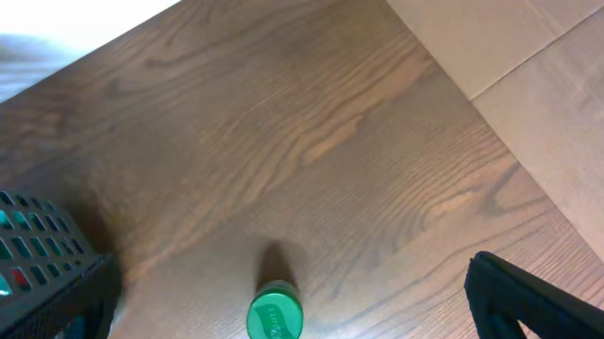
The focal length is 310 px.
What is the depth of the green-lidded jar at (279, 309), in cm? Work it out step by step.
True span ≈ 6.1 cm
Opposite edges: (249, 309), (302, 309)
Span in the image = 302 − 249 = 53 px
Distance = focal length × true span ÷ span in the image = 310 × 6.1 ÷ 53 = 35.7 cm
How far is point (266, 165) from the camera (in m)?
0.47
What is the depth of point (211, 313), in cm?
42.9
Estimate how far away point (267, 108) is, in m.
0.48
